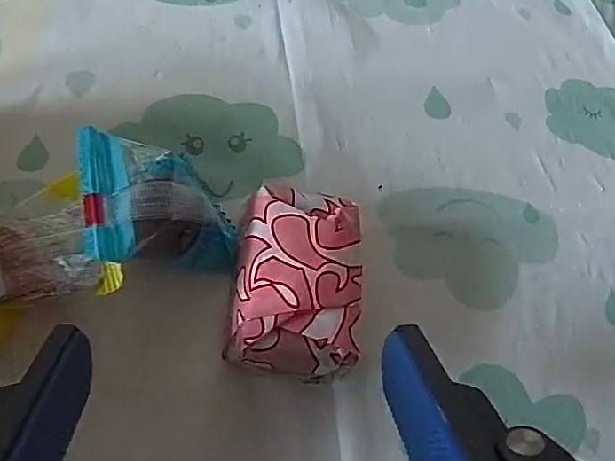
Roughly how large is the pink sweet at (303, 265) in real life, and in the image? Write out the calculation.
Actual size ~ 4.9 cm
Edges: (288, 374), (313, 195)
Size in pixels = sqrt((313 - 288)**2 + (374 - 195)**2) = 181 px
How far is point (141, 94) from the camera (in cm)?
19.5
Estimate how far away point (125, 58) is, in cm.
20.3
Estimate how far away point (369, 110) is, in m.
0.198
